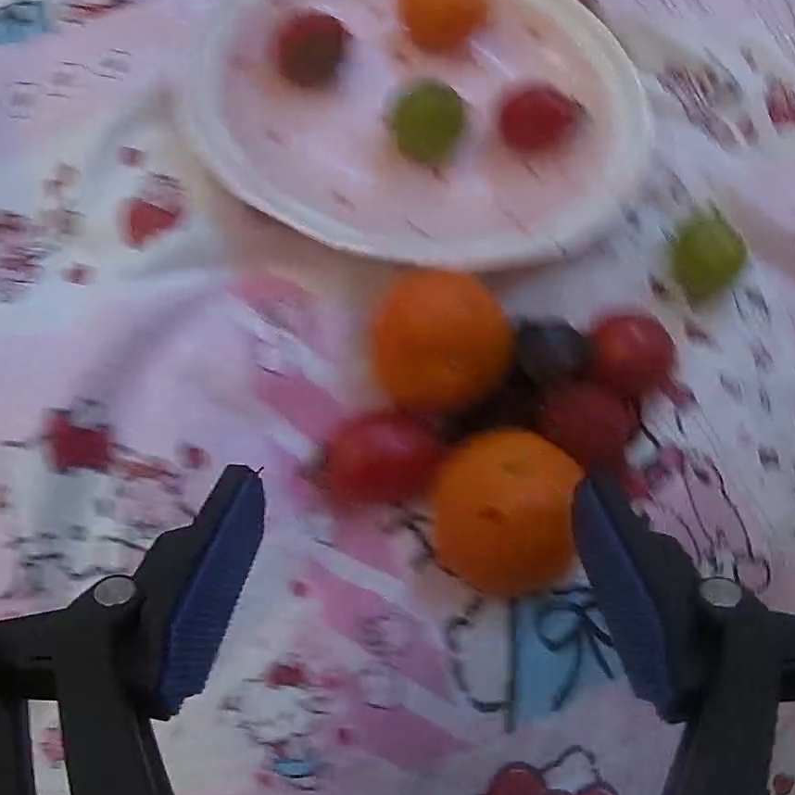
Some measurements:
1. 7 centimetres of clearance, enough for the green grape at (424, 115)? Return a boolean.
True
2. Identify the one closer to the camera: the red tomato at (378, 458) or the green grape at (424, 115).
The red tomato.
